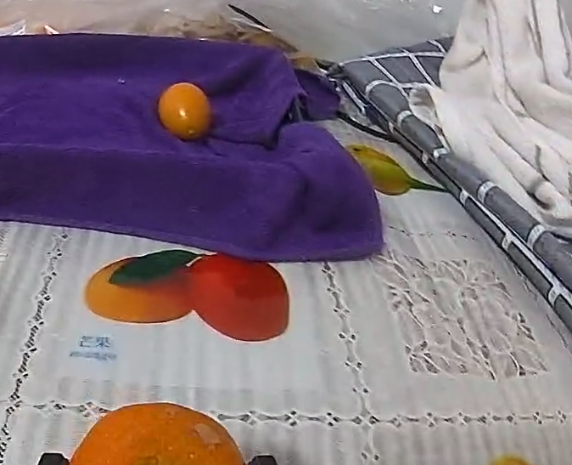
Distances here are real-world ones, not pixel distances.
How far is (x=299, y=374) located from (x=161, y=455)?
0.10 metres

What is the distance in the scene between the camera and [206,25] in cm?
40.8

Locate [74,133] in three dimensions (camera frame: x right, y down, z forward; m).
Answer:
(-0.126, -0.065, 0.300)

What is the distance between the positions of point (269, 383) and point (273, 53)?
28.4cm

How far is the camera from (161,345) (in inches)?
7.25

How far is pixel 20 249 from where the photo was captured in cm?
21.1

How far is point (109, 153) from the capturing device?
221 millimetres

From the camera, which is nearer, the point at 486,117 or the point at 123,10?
the point at 486,117

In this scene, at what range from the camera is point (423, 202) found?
12.41 inches

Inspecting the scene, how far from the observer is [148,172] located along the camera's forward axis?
225mm

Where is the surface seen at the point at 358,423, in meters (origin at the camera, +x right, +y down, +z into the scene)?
(0.027, 0.065, 0.174)

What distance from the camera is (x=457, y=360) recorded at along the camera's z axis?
0.687 ft

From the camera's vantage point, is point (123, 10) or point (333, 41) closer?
point (123, 10)

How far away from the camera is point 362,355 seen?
200 mm

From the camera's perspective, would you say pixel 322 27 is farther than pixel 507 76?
Yes

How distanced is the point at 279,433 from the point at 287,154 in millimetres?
142

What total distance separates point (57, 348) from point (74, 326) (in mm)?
12

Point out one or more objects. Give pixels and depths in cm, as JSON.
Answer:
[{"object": "purple towel", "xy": [45, 156], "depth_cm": 21.6}, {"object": "folded grey checked cloth", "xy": [571, 260], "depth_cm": 24.9}, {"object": "small oval orange fruit", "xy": [183, 109], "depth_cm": 29.9}, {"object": "white towel", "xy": [563, 132], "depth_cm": 29.0}]
